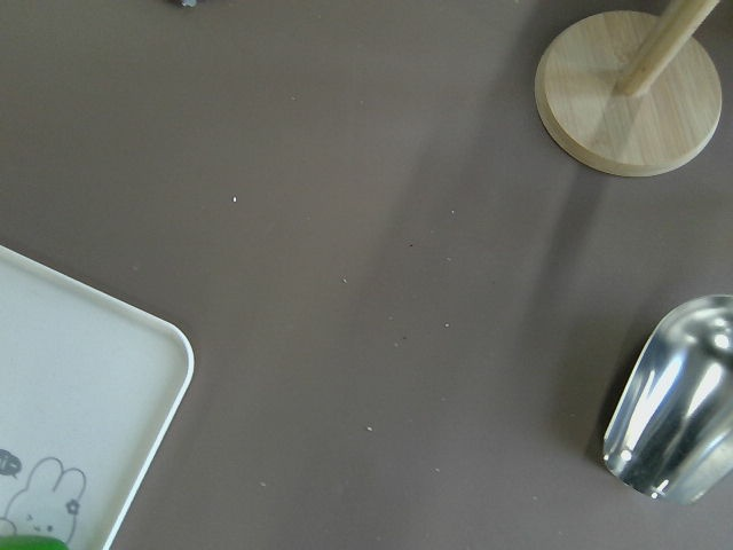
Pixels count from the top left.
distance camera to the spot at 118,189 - 44.2 cm
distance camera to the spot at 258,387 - 39.5 cm
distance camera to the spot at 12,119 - 46.3 cm
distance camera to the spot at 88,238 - 43.2 cm
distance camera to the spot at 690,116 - 42.5 cm
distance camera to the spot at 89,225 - 43.5 cm
